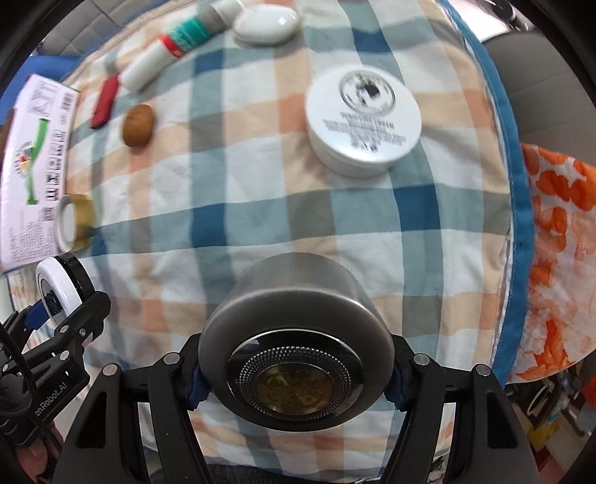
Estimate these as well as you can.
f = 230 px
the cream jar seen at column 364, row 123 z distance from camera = 8.7 centimetres.
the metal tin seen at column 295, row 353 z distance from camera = 6.7 centimetres.
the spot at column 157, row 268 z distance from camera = 14.5 centimetres.
